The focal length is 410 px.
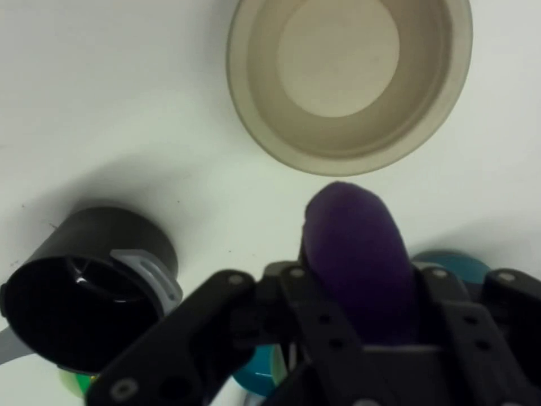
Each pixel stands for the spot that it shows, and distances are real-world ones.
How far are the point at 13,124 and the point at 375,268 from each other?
0.30m

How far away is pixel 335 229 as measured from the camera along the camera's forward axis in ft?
0.46

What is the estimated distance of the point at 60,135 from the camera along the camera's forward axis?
0.32 m

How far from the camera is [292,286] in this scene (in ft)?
0.40

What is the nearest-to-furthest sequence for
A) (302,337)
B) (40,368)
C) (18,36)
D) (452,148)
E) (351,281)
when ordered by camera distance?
(302,337) → (351,281) → (18,36) → (452,148) → (40,368)

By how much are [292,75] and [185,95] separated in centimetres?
8.1

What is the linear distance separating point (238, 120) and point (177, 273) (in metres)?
0.15

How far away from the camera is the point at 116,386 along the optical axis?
0.08 m

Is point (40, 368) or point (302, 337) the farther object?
point (40, 368)

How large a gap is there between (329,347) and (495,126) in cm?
31.2

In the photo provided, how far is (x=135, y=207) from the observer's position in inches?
13.74

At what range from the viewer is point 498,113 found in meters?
0.33

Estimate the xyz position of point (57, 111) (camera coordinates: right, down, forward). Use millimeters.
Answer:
(-160, -68, 307)

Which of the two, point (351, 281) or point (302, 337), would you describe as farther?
point (351, 281)

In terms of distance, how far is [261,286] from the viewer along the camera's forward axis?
0.398 feet

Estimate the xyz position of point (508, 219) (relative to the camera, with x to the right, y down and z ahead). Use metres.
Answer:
(0.213, 0.015, 0.378)

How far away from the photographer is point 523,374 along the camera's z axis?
79 mm

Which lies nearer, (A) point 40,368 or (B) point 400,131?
(B) point 400,131

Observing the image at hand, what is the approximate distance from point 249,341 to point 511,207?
33.6 cm

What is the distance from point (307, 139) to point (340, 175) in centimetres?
3.6

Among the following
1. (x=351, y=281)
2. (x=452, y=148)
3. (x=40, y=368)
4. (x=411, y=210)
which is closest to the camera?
(x=351, y=281)

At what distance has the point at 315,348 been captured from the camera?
89mm

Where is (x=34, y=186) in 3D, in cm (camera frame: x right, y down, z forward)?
(-19.3, -1.3, 33.3)
